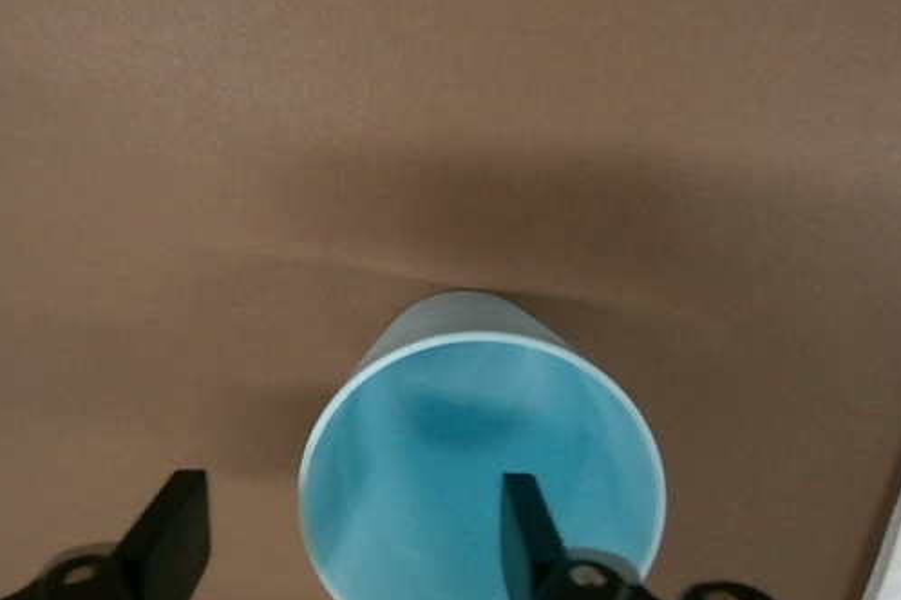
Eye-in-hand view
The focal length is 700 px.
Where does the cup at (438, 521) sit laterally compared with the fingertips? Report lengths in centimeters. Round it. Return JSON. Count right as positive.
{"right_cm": 2}
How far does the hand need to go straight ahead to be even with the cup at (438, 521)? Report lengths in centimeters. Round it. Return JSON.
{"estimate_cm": 3}
